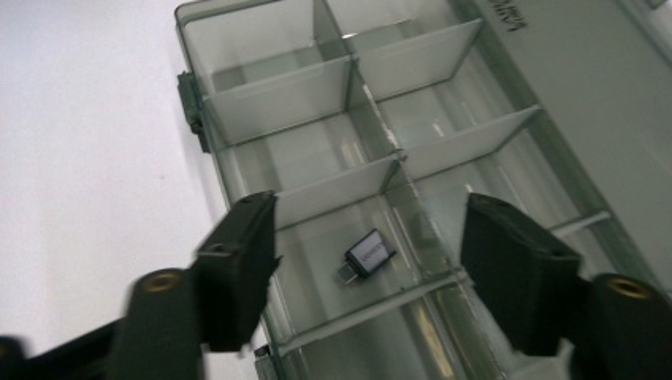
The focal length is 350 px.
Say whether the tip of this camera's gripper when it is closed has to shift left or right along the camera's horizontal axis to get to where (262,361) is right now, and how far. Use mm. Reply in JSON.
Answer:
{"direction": "left", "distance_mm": 33}

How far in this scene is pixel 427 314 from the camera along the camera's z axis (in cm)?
14.9

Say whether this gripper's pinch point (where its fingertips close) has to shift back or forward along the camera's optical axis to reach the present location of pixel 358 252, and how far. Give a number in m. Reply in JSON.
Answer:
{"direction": "forward", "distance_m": 0.037}

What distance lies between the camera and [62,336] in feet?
0.47

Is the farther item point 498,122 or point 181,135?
point 181,135

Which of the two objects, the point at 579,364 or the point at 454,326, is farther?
the point at 454,326

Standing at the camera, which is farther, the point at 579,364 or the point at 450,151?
the point at 450,151

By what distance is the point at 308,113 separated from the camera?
6.66 inches

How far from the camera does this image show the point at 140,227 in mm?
159

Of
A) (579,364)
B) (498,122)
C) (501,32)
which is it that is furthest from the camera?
(501,32)

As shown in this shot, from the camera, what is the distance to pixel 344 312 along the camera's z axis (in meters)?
0.15

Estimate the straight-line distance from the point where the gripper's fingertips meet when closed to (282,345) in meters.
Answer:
0.05

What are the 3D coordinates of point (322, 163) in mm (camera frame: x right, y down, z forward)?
(-6, -13, 171)

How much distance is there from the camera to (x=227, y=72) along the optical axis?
0.19m

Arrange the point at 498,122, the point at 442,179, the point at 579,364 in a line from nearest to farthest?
the point at 579,364
the point at 498,122
the point at 442,179

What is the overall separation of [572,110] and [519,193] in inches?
2.41

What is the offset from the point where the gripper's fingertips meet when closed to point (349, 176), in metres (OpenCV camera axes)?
(-0.004, -0.011, 0.017)

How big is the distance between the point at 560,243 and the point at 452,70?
0.448 feet

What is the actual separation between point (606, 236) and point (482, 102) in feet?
0.29

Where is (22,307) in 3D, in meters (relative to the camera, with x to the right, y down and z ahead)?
(-0.133, 0.050, 0.145)

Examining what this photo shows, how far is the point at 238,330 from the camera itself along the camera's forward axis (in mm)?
67

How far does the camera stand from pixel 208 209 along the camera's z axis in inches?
6.41

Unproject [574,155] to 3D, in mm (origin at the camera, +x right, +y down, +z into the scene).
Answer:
(93, -13, 133)

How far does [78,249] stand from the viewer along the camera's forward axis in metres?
0.15

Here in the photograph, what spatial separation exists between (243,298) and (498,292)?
57mm

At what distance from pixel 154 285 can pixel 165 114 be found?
14.2 centimetres

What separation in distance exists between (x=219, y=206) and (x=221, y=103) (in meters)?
0.05
